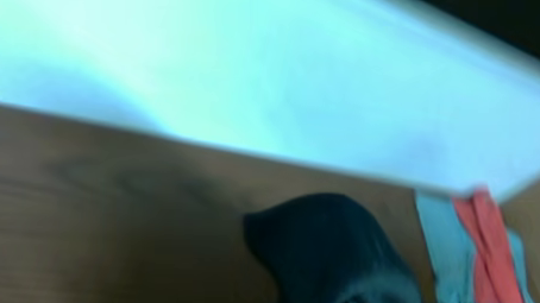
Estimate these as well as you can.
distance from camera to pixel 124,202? Close to 61.6 cm.
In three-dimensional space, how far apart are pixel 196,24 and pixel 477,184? I'd say 80.9 cm.
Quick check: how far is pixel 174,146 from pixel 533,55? Just about 70.8 cm.
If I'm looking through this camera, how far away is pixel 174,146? 71.8 cm or so.
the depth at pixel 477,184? 95.8 cm or so.
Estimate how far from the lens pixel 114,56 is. I'd estimate 56.6 cm.
